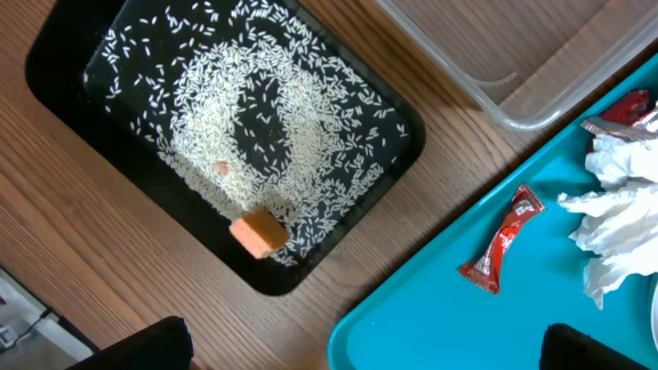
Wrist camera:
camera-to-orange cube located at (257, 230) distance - 11 inches
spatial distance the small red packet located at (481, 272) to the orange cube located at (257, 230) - 7 inches
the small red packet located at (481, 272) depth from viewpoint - 11 inches
